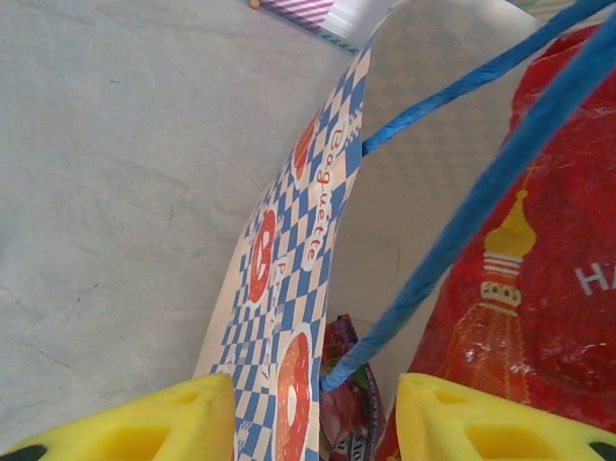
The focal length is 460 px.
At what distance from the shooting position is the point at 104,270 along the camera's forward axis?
362 millimetres

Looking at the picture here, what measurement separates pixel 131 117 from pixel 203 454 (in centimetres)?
39.2

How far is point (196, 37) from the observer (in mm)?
459

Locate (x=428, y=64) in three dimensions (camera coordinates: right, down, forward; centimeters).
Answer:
(5.8, -8.0, 21.6)

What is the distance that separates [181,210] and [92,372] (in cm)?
14.6

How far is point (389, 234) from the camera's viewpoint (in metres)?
0.468

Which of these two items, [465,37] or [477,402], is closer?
[477,402]

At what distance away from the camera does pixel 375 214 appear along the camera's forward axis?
468 millimetres

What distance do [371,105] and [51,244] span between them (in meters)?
0.268

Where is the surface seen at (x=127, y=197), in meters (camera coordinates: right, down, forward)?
(-0.153, -0.028, 0.385)

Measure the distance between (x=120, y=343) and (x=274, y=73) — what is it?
12.01 inches

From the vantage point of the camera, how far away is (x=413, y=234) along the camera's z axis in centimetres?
47.5

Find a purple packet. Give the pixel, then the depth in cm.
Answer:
(354,411), 35.8 cm

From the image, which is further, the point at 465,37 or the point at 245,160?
the point at 245,160

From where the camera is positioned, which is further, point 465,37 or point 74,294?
point 74,294

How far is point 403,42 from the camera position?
0.678 ft

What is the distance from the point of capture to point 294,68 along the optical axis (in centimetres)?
49.2

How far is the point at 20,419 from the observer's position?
31.3 cm
